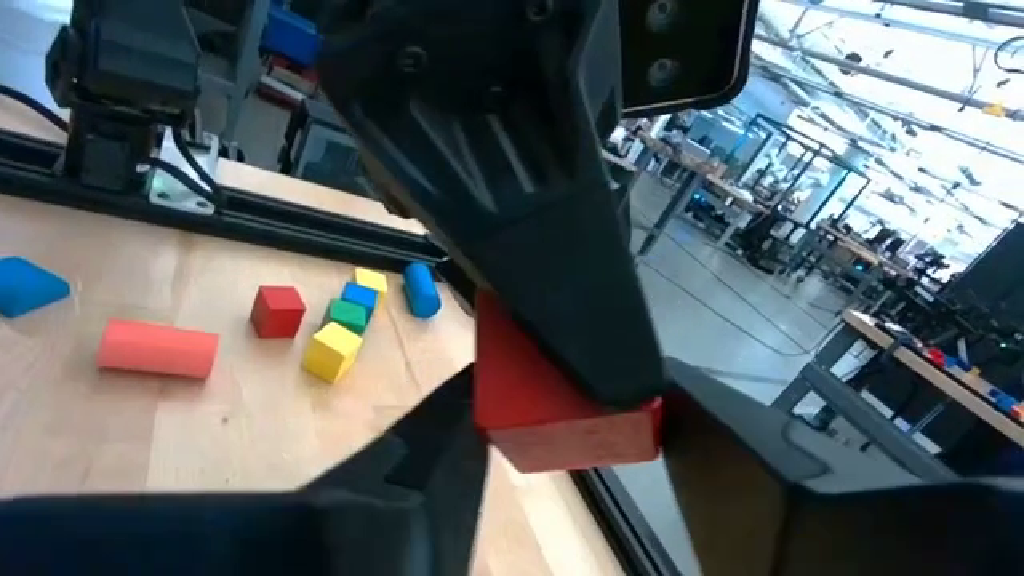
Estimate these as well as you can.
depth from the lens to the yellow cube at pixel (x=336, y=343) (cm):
39
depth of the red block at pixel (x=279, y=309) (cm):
39
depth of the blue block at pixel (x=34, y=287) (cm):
32
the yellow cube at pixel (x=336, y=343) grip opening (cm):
3
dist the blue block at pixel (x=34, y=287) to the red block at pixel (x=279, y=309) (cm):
14
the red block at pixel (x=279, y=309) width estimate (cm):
4
